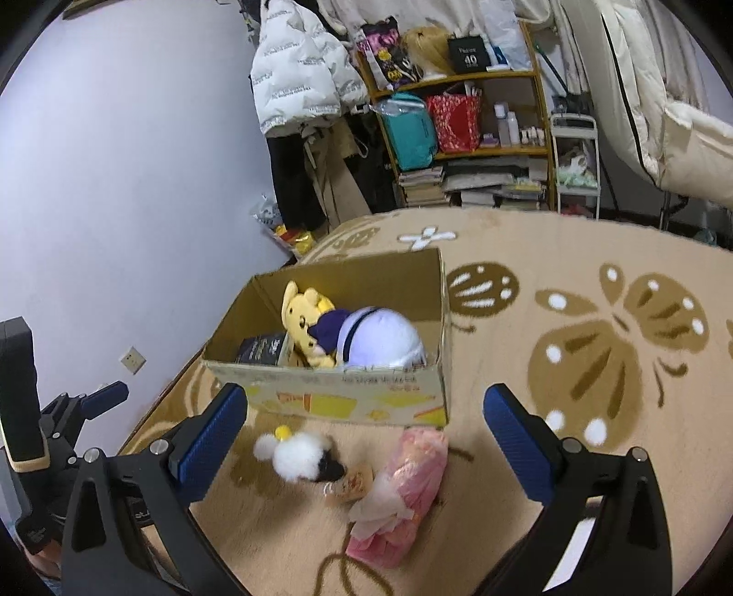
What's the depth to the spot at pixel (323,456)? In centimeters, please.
Around 22.6 cm.
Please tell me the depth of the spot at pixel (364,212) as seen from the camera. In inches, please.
Approximately 49.4 in.
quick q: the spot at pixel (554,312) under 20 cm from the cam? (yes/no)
No
